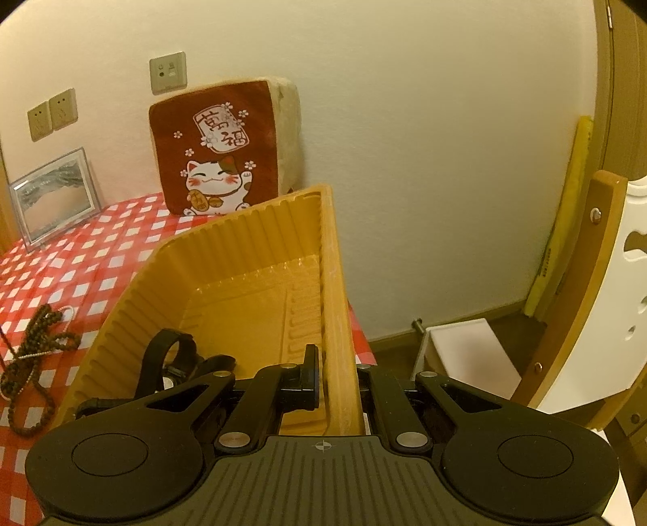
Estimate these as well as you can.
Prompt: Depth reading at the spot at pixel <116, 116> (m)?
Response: 0.499 meters

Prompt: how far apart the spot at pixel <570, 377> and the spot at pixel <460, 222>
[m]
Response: 0.718 meters

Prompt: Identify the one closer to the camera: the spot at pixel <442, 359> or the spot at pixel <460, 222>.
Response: the spot at pixel <442, 359>

